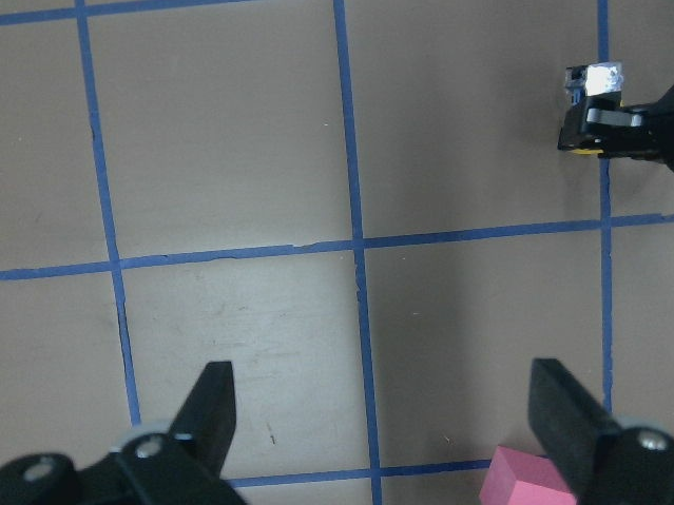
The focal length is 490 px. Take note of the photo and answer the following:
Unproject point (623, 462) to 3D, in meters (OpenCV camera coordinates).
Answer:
(0.054, 0.039, 0.092)

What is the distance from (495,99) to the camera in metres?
0.458

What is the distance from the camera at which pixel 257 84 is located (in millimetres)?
461

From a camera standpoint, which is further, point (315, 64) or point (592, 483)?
point (315, 64)

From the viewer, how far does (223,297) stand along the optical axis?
0.488 m

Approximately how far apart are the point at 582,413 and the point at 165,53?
46.6cm

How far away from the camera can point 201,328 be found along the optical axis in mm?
492

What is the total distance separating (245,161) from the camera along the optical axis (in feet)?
1.544

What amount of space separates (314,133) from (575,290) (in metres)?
0.295

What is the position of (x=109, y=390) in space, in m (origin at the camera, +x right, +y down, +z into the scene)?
(-0.230, 0.140, 0.502)

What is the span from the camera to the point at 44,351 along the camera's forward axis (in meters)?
0.498

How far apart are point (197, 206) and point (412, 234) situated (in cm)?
20.9

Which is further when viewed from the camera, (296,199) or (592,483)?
(296,199)

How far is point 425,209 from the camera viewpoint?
18.59 inches

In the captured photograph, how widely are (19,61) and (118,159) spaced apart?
0.127 metres

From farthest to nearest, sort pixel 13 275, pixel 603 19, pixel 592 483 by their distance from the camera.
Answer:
pixel 13 275 > pixel 603 19 > pixel 592 483

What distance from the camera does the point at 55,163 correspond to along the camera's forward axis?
475mm

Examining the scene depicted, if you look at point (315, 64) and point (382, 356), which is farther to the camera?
point (382, 356)

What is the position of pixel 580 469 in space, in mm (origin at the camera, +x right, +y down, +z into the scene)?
(55, 49, 111)

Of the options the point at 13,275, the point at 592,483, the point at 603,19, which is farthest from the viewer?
the point at 13,275

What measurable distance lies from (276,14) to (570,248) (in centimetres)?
35.4

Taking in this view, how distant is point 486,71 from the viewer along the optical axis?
0.455 m

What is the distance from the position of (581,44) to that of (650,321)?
0.274 metres
